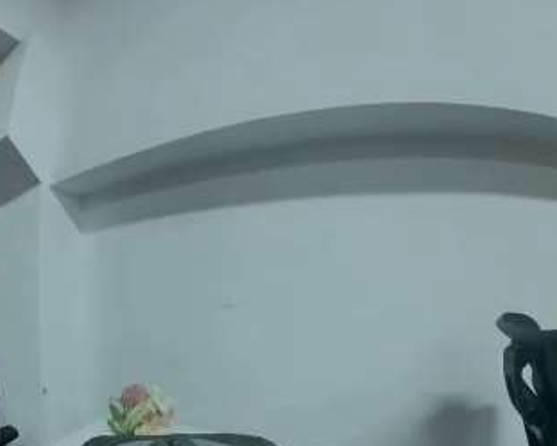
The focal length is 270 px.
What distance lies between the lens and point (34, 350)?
55.8 cm

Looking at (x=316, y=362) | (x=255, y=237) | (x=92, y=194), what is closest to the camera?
(x=316, y=362)

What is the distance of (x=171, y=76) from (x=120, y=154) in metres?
0.275

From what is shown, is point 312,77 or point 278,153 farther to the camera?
point 278,153

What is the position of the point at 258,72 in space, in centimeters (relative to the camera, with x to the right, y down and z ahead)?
(-3.0, -38.4, 70.3)

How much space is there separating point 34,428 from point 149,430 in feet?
2.087

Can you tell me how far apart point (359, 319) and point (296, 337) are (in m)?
0.164

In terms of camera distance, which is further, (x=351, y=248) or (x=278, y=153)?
(x=278, y=153)

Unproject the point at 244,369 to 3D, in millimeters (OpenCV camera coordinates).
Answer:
(-73, 394, 667)

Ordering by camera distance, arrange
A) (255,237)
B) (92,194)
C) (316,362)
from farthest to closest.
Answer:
(92,194) → (255,237) → (316,362)

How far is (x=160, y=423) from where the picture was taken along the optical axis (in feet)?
1.350

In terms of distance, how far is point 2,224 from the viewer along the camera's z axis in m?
0.714

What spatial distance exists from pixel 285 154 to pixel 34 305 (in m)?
0.912

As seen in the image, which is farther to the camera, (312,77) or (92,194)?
(92,194)

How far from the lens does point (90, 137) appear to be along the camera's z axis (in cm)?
75.1

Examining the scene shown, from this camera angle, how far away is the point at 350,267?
711 mm

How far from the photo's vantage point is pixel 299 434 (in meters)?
0.604

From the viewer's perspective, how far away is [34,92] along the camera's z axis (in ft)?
2.369

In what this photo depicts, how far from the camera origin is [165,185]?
84.1 centimetres

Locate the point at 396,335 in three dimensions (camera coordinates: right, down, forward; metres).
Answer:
(0.306, 0.257, 0.653)

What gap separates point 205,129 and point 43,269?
0.668m

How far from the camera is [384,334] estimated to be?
65.8cm

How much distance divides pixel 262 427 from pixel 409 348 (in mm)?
437
